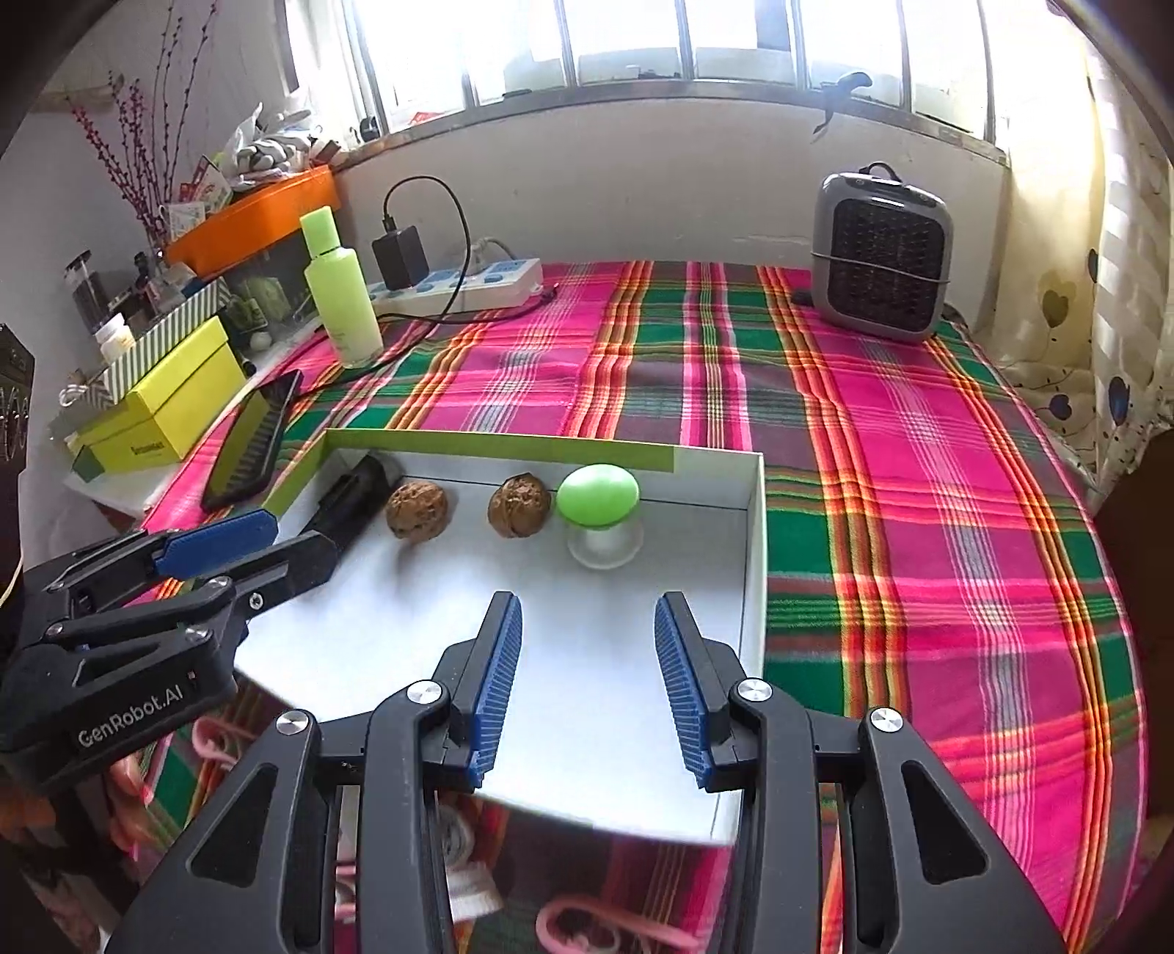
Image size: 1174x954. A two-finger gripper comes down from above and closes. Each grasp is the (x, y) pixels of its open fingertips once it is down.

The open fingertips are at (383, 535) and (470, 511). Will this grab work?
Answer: Yes

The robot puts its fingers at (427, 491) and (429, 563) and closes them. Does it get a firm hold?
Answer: Yes

